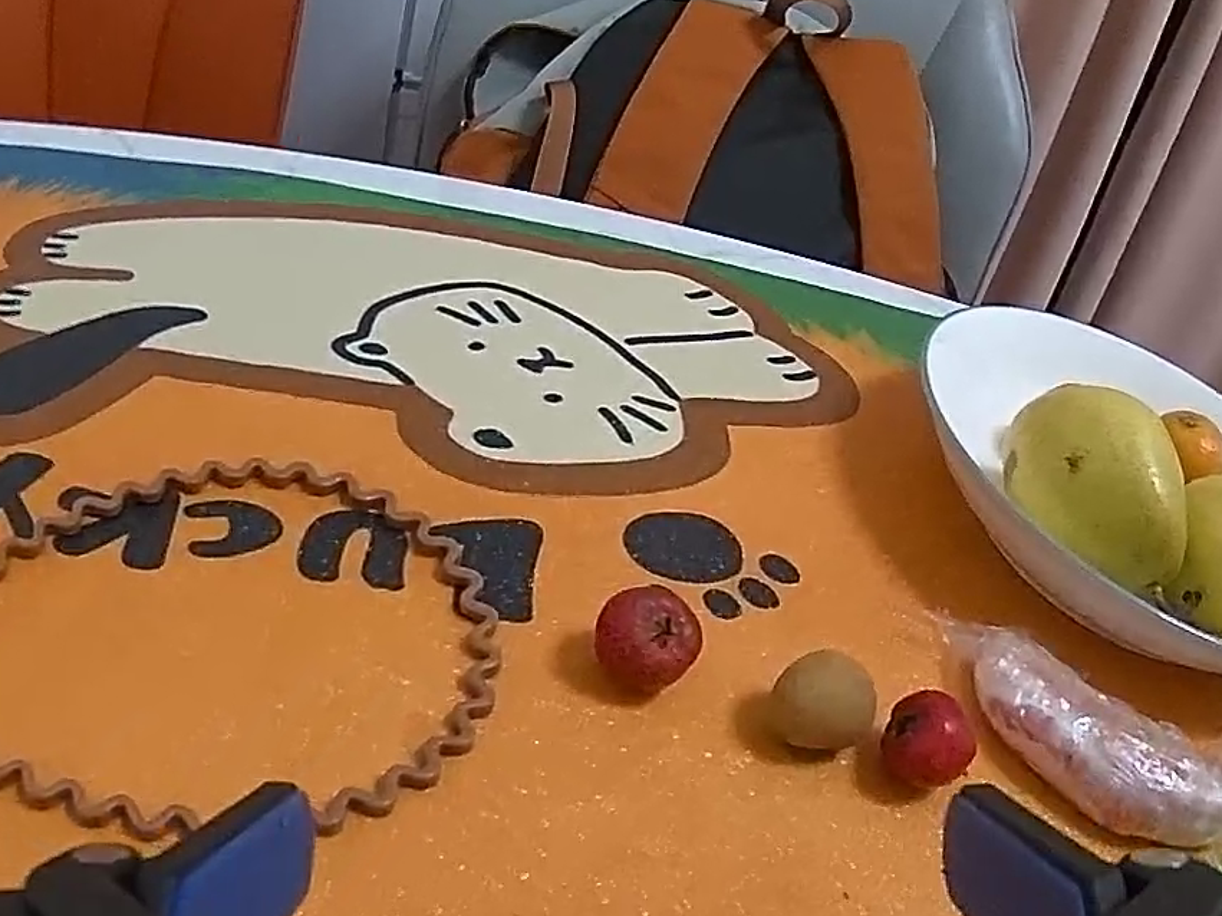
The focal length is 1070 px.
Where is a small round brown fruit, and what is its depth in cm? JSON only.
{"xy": [822, 702], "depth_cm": 26.2}
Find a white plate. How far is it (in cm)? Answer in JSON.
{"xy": [988, 359], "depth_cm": 40.9}
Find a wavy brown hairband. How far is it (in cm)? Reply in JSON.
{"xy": [478, 684], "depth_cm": 25.9}
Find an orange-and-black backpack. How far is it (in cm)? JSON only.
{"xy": [701, 112], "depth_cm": 69.8}
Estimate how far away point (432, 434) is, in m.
0.335
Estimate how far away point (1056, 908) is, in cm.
10.2
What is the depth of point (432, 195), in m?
0.466
